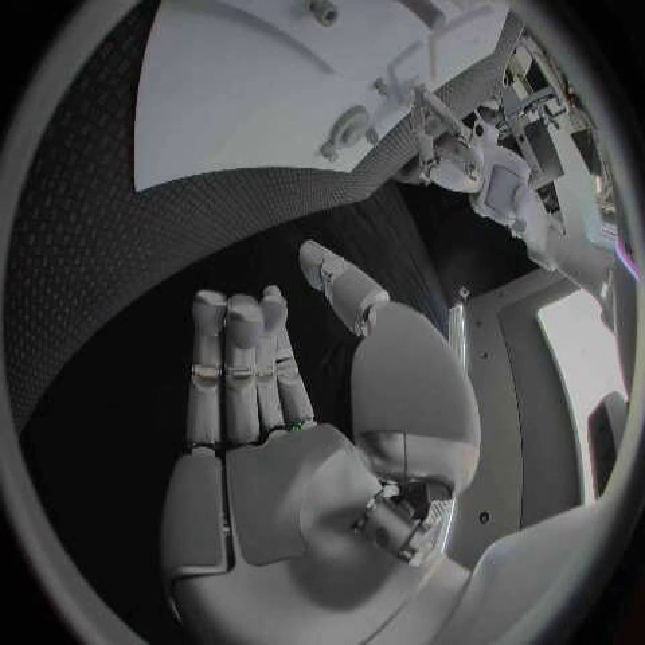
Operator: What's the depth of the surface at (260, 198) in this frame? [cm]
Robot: 23.1 cm
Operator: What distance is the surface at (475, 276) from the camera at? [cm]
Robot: 281.4 cm
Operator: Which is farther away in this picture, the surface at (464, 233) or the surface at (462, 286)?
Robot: the surface at (462, 286)
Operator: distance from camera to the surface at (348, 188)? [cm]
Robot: 46.4 cm
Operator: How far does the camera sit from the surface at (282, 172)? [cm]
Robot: 21.6 cm
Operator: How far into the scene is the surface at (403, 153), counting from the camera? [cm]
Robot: 46.2 cm
